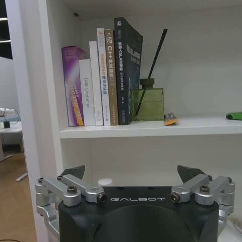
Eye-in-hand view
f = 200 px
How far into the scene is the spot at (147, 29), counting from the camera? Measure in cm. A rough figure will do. It's about 64 centimeters away.
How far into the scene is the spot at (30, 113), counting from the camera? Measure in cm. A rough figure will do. It's about 73 centimeters away.
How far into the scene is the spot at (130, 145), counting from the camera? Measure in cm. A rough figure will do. It's about 70 centimeters away.
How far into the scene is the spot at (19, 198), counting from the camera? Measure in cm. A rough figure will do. It's about 227 centimeters away.
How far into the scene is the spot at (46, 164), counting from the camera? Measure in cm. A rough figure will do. It's about 76 centimeters away.
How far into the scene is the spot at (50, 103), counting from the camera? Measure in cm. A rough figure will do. It's about 46 centimeters away.
